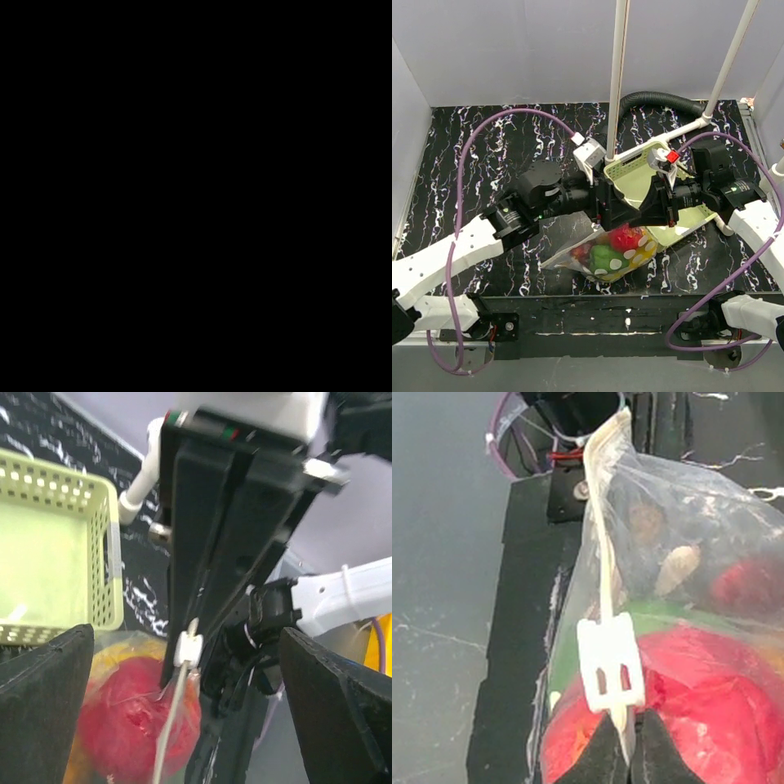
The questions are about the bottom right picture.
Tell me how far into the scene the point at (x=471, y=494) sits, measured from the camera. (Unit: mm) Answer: That's 619 mm.
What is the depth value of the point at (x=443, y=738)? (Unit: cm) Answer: 49.4 cm.
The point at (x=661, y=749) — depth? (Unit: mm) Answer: Somewhere near 112 mm.
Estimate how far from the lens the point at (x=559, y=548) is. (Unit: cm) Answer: It's 53.6 cm away.
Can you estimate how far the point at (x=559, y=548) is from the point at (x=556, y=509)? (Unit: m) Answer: Best guess: 0.038 m.
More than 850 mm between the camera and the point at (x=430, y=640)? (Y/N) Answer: N
